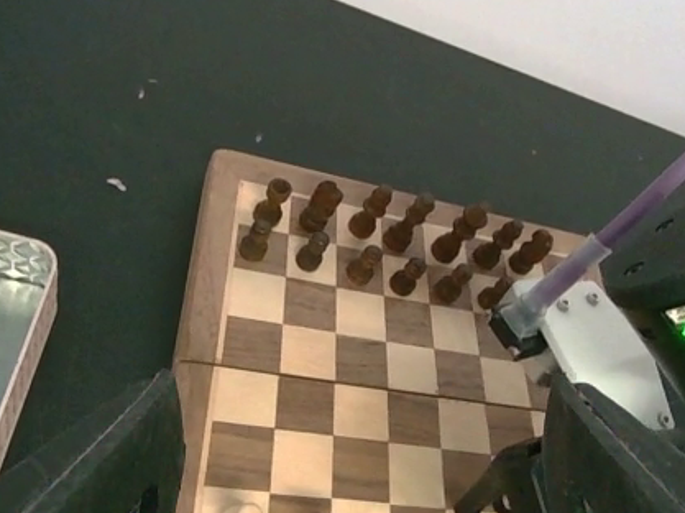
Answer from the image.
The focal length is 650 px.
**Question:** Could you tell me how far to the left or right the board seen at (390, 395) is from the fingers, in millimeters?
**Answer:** right 12

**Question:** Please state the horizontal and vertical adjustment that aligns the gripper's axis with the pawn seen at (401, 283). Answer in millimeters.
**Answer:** right 20, then down 145

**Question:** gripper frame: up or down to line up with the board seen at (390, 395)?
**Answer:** down

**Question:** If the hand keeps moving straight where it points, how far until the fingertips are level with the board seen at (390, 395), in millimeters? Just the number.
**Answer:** 196

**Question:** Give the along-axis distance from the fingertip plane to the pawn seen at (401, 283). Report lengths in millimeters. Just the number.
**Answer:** 255

